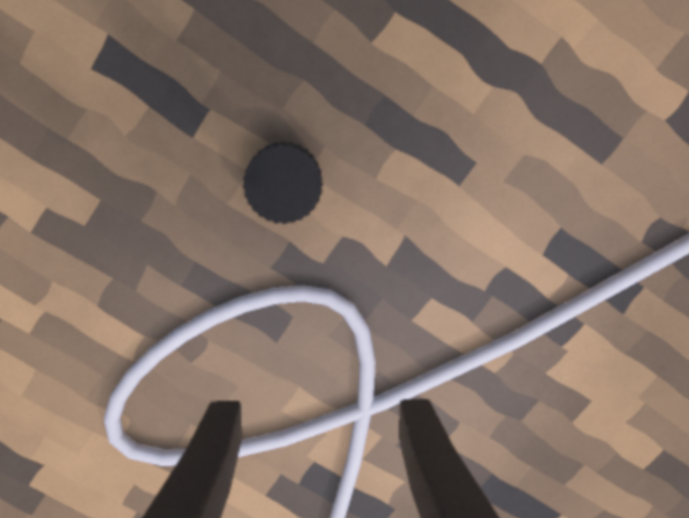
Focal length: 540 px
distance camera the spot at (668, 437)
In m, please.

0.260m.

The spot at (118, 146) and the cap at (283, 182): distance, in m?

0.065m.

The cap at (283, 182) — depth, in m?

0.197m.

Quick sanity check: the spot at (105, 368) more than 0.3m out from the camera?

No.

